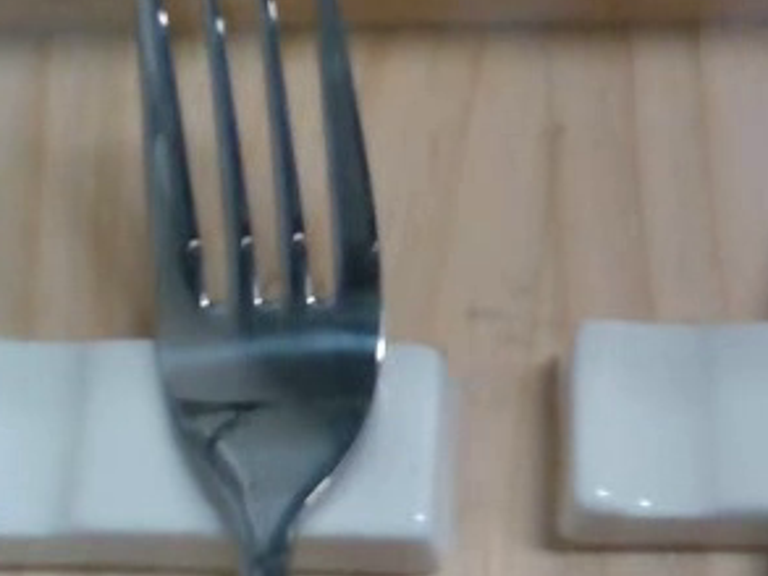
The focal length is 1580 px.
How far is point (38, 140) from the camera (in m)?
0.266
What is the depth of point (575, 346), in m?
0.241
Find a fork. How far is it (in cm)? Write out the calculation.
Location: (268, 383)
Edges: (176, 431), (362, 420)
Apparent size = √((362 − 176)² + (431 − 420)²) = 186 px
Physical size ≈ 2.7 cm
Depth = focal length × physical size / apparent size = 1580 × 2.7 / 186 = 22.9 cm
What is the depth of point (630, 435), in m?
0.234
